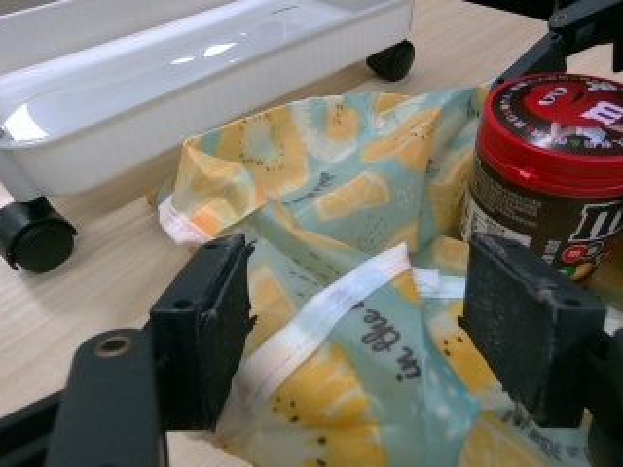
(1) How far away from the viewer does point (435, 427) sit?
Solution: Approx. 10.3 cm.
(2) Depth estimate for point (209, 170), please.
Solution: Approx. 19.3 cm.
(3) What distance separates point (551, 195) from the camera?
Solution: Approx. 14.8 cm.
